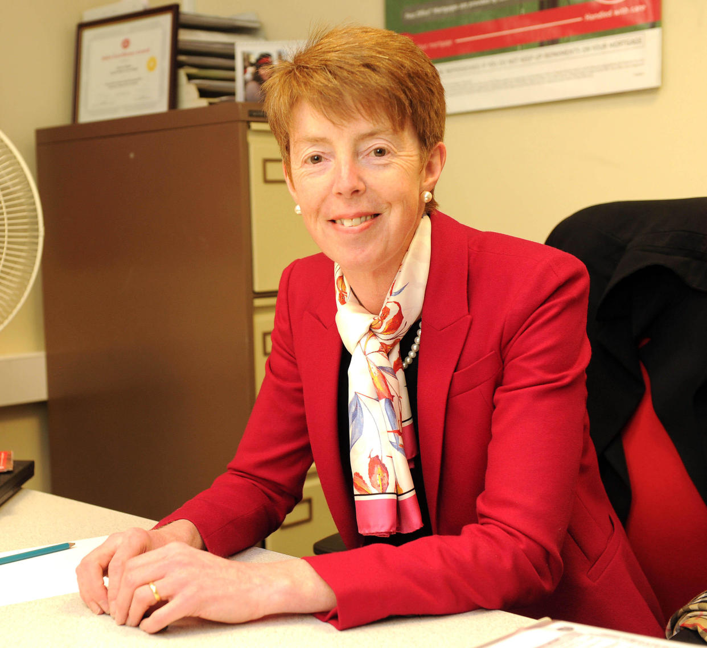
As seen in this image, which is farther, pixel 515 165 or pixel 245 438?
pixel 515 165

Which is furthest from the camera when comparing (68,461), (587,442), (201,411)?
(68,461)

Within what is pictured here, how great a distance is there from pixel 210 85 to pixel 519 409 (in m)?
1.53

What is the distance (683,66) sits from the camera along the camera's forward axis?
1724 mm

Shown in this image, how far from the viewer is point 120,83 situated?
235cm

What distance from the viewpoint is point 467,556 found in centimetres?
85

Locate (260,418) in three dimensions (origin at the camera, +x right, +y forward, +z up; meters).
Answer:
(-0.14, 1.22, -0.14)

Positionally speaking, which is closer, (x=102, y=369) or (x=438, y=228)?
(x=438, y=228)

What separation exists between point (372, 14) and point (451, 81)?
0.35 meters

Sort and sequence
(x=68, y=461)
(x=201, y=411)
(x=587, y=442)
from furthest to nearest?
(x=68, y=461) → (x=201, y=411) → (x=587, y=442)

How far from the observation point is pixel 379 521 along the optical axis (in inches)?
40.6

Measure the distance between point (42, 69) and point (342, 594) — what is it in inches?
82.1

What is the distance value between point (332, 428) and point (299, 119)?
42 centimetres

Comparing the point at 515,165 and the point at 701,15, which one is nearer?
the point at 701,15

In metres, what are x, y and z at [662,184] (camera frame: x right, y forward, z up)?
(0.68, 1.79, 0.31)

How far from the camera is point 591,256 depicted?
125cm

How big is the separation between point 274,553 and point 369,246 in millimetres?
417

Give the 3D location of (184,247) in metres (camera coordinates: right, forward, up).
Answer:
(-0.41, 1.97, 0.19)

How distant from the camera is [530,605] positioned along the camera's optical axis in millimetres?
1036

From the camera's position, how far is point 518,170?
203 centimetres

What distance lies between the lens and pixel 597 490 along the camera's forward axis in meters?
1.09

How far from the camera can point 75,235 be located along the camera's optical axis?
223cm

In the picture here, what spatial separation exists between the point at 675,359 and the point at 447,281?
0.34m
